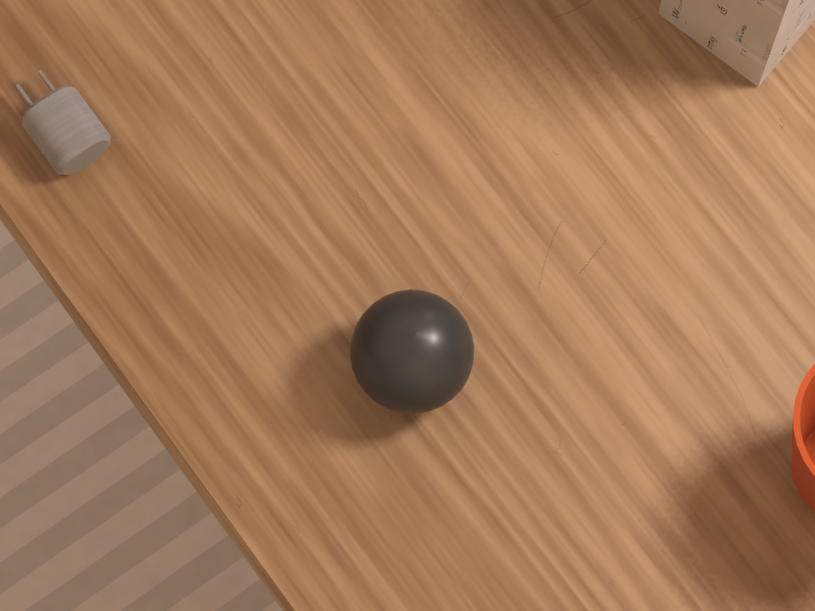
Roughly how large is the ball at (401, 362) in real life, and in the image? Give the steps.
Actual size: about 5.6 cm
Edge pixels: (368, 395), (456, 308)
Size in pixels = sqrt((456 - 368)^2 + (395 - 308)^2) = 124 px
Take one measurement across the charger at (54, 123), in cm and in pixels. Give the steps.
Actual size: about 3.1 cm
Edge pixels: (32, 139), (85, 101)
Size in pixels = sqrt((85 - 32)^2 + (139 - 101)^2) = 65 px
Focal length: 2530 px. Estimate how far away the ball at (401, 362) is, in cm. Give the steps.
Depth = focal length * actual size / size in pixels = 2530 * 5.6 / 124 = 114.3 cm
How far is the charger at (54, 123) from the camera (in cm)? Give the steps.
Depth = focal length * actual size / size in pixels = 2530 * 3.1 / 65 = 120.7 cm
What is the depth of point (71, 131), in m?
1.194
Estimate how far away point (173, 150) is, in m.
1.217
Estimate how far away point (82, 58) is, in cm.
123.2
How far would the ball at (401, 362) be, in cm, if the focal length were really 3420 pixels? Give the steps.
Depth = focal length * actual size / size in pixels = 3420 * 5.6 / 124 = 154.5 cm
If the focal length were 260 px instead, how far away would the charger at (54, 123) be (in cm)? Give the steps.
Depth = focal length * actual size / size in pixels = 260 * 3.1 / 65 = 12.4 cm
